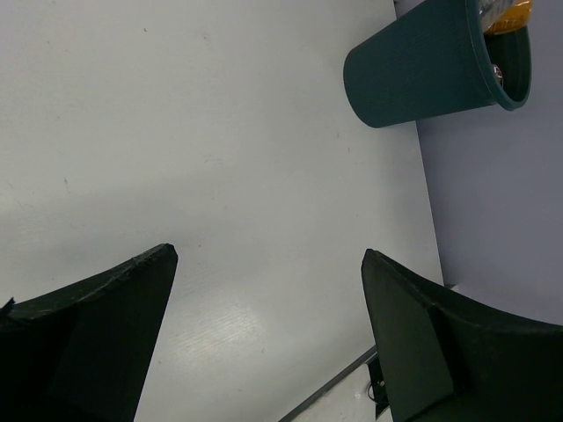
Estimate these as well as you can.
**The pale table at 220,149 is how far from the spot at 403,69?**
32.1 centimeters

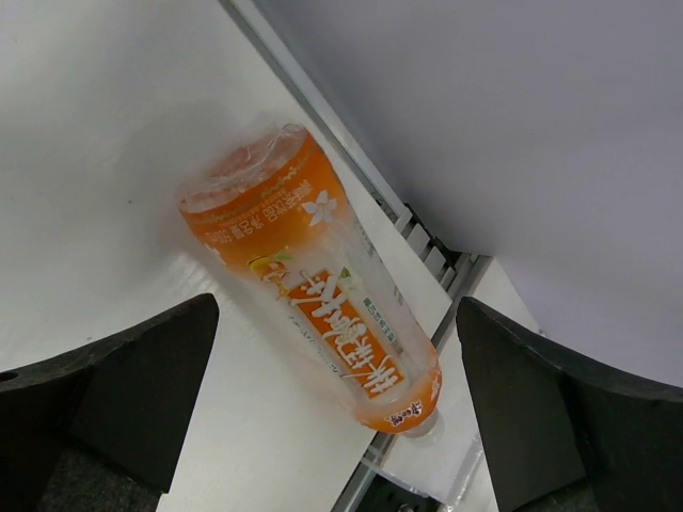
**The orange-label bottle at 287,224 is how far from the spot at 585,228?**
19.8 centimeters

